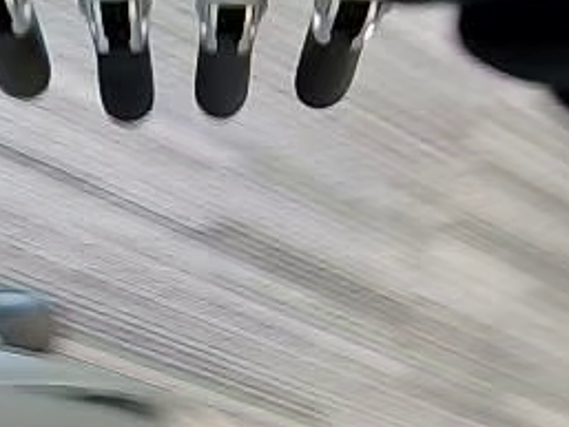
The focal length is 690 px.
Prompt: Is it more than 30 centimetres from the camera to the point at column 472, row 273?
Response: yep

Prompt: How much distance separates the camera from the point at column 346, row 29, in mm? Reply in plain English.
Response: Looking through the camera, the point at column 346, row 29 is about 151 millimetres away.

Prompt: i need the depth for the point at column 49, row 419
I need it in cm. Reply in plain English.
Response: Seen from the camera, the point at column 49, row 419 lies at a depth of 14.4 centimetres.

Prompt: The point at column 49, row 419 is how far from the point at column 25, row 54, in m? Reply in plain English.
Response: In the real scene, the point at column 25, row 54 and the point at column 49, row 419 are separated by 0.079 metres, point to point.

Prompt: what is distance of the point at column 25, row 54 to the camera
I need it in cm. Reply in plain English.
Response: The z-distance from the camera to the point at column 25, row 54 is 14.6 centimetres.

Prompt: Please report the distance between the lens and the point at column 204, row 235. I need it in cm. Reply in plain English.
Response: Relative to the camera, the point at column 204, row 235 sits at a depth of 60.3 centimetres.

